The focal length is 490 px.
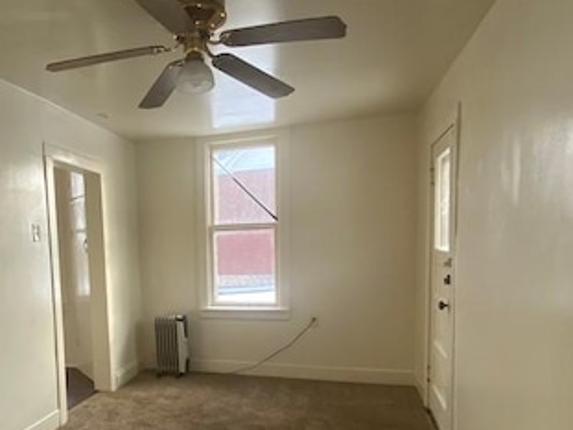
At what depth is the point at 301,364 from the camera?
4638 millimetres

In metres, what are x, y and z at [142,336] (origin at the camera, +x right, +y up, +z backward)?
(-1.49, -1.25, -4.74)

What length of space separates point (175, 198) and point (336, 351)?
6.99 ft

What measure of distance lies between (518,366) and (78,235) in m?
4.15

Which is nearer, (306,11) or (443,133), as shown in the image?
(306,11)

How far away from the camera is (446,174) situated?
3657 mm

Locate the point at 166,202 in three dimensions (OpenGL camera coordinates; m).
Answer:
(-1.23, 0.12, -4.83)

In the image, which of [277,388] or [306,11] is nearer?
[306,11]

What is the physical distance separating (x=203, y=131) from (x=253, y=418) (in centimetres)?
260

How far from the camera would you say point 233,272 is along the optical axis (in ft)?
16.0

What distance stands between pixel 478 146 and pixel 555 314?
1170 mm

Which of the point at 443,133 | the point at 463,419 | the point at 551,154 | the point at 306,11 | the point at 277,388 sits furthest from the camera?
the point at 277,388

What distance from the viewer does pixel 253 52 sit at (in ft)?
9.25

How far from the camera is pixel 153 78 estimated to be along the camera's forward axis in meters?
3.03

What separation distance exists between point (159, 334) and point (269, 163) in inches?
78.0

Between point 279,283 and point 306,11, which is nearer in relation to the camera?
point 306,11

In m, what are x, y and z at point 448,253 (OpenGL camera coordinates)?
(0.98, -0.28, -3.42)

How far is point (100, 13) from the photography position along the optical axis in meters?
2.18

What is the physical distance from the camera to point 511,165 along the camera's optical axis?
89.0 inches

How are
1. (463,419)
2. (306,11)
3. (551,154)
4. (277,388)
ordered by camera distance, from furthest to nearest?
(277,388) > (463,419) > (306,11) > (551,154)

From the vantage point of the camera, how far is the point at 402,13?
2.59 metres

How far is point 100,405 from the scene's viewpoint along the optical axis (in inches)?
144

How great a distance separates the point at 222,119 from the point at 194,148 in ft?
2.38
